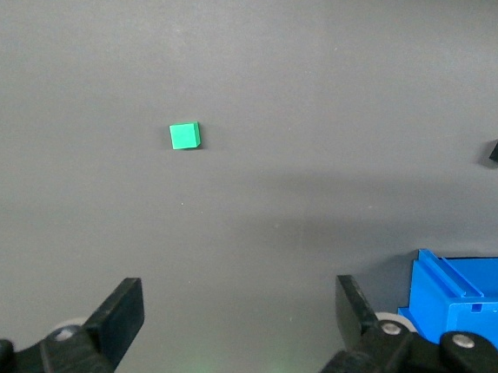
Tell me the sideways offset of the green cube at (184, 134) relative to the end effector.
10 cm left, roughly.
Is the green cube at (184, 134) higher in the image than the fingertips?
Yes.
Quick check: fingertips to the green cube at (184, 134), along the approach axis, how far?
34 cm forward.
